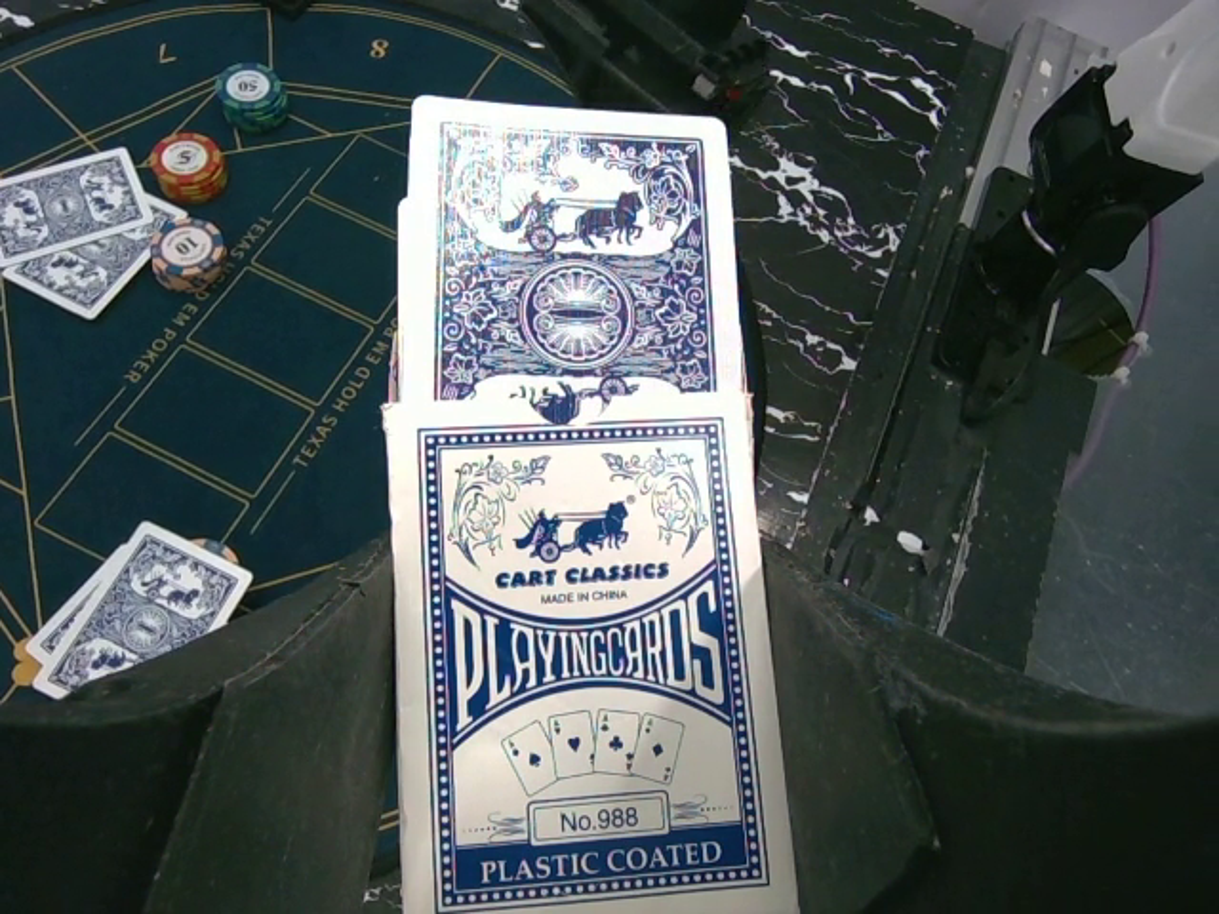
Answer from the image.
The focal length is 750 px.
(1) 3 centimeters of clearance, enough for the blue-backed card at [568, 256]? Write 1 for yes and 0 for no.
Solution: 0
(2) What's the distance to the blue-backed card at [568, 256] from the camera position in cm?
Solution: 14.3
